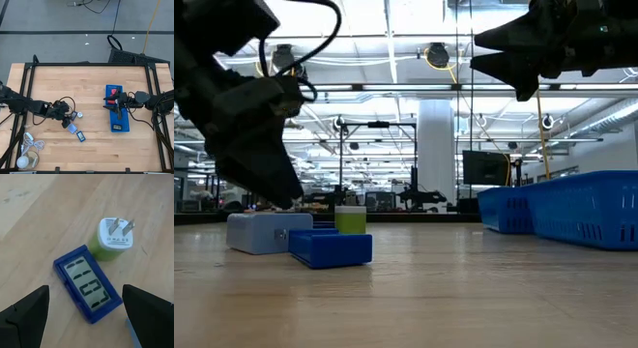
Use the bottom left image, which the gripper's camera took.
1. Relative to my fingertips, how far to the side is the green-and-white plug adapter located at x=113, y=239?
A: 25mm to the right
B: 25mm to the left
A
2. What is the forward (approach-axis) distance from the jaw tips to the blue digital clock located at x=87, y=283?
A: 12mm
B: 25mm
C: 6mm
B
3. How big is the sideways gap from the hand to the blue digital clock located at x=87, y=283, and which way?
4mm to the right
4. How far forward of the tool tip is the green-and-white plug adapter located at x=113, y=239, along the tool axis?
A: 66mm
B: 32mm
C: 15mm
B
